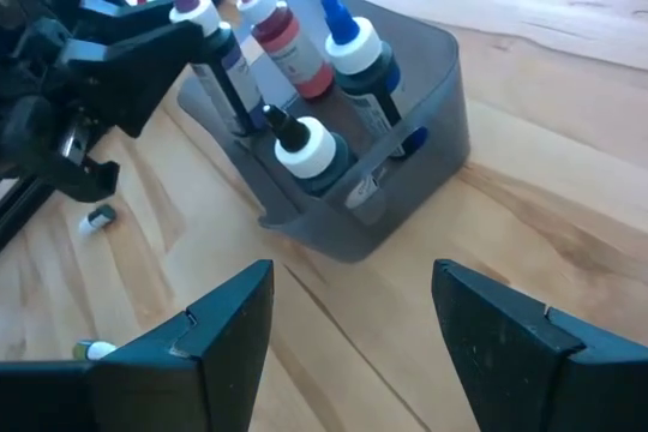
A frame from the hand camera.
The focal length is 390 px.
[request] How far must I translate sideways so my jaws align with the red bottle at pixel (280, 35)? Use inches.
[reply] Left by 1.7 inches.
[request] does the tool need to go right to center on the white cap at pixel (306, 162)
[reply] No.
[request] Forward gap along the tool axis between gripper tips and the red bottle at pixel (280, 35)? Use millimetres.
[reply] 199 millimetres.
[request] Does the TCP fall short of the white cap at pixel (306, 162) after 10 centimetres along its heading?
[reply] No.
